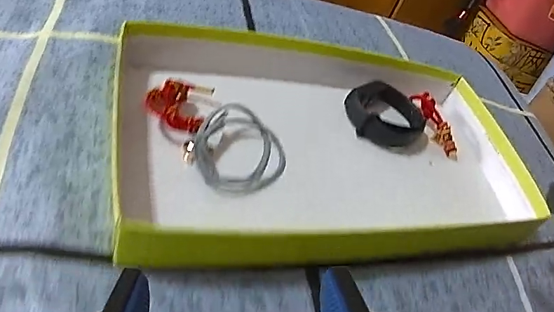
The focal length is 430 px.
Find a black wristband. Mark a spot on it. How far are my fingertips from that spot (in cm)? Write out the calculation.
Where the fingertips would meet: pixel (231, 279), depth ≈ 13.1 cm
Black wristband: pixel (388, 135), depth ≈ 27.0 cm
Ahead = object depth - fingertip depth = 27.0 - 13.1 = 13.9 cm
Right of the fingertips ≈ 10.3 cm
Down from the fingertips ≈ -5.6 cm
Distance = √(ahead² + right² + down²) = √(13.9² + 10.3² + (-5.6)²) = 18.2 cm
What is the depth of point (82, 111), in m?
0.235
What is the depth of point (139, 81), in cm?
26.2
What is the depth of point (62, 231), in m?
0.182
